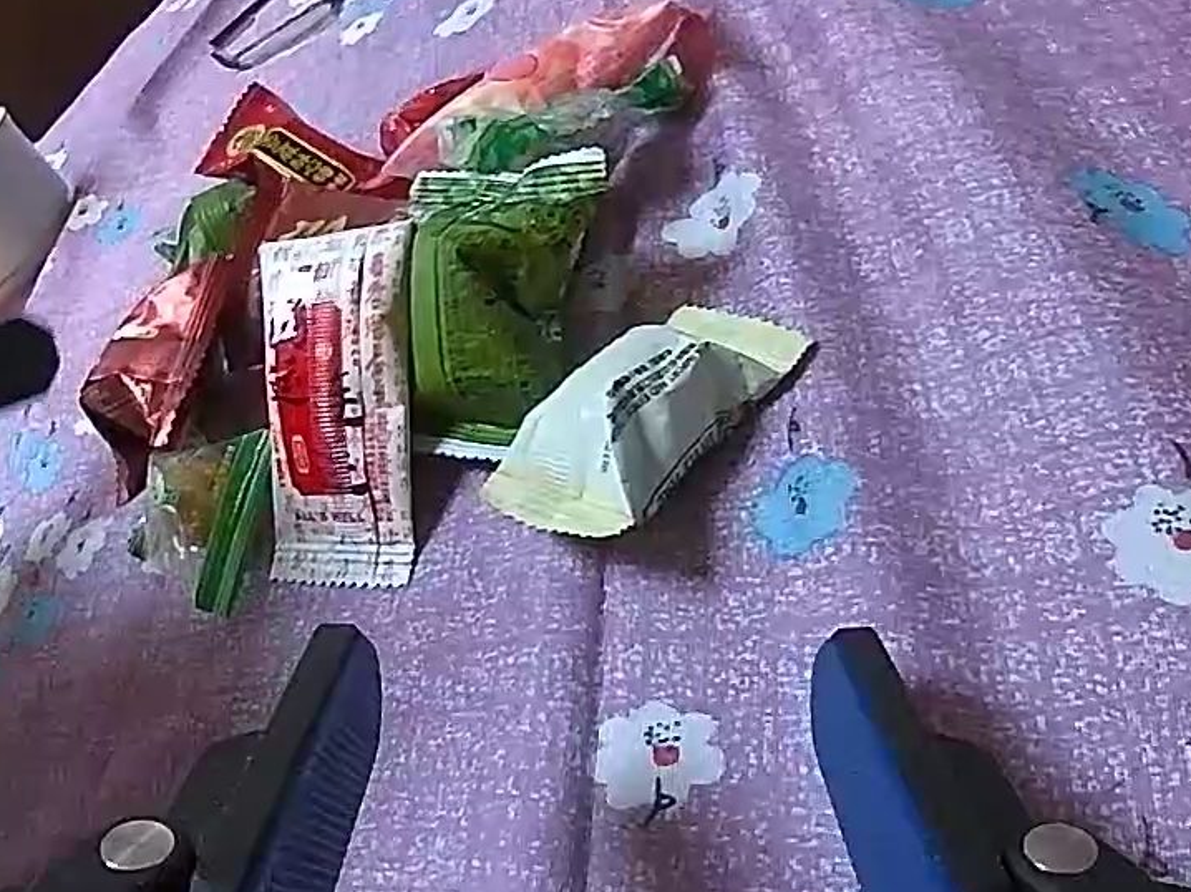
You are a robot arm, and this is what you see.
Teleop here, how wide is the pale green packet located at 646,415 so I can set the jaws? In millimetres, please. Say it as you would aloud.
twenty-five millimetres
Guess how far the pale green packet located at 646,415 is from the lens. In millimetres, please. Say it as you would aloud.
one hundred sixty-two millimetres
